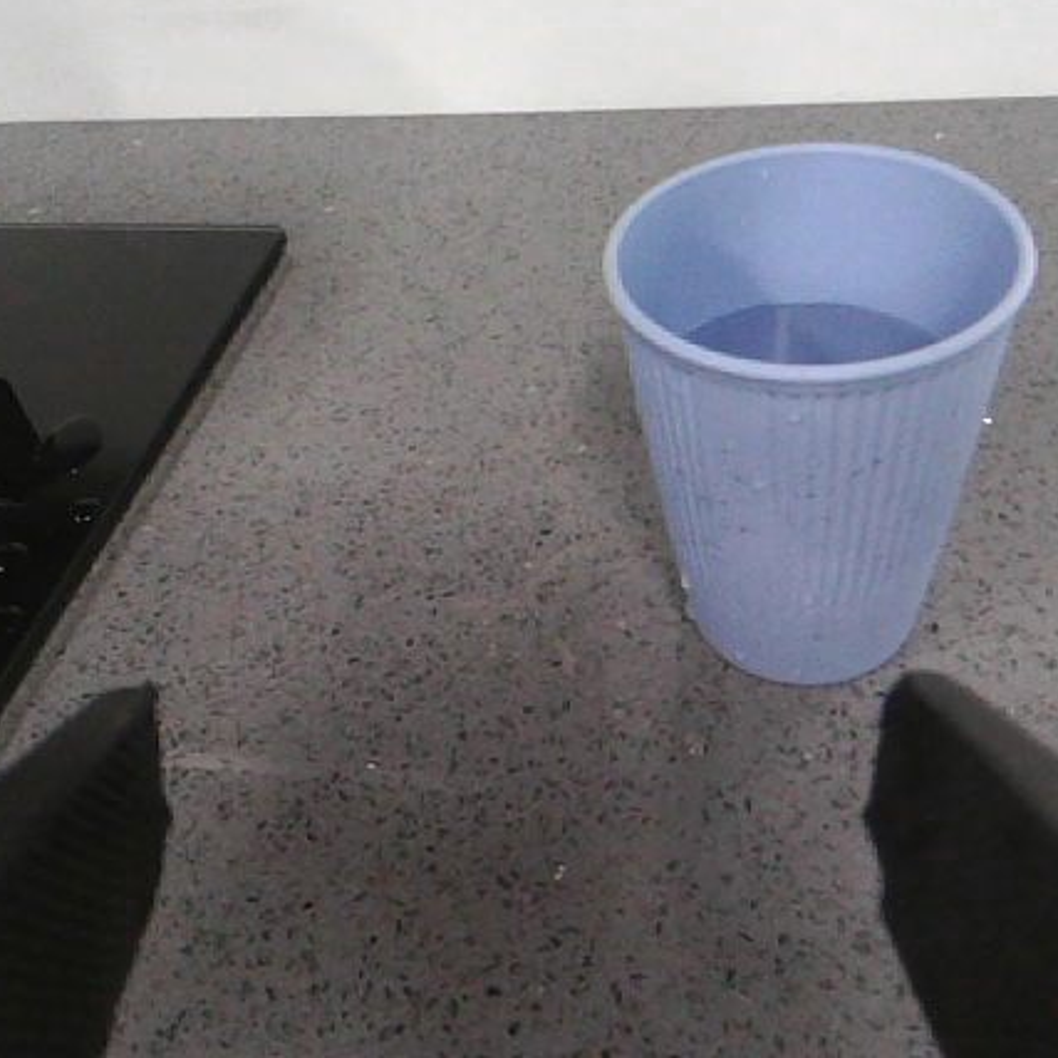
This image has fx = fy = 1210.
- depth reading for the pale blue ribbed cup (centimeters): 23.0
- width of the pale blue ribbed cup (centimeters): 7.2
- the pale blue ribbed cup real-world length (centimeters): 11.6
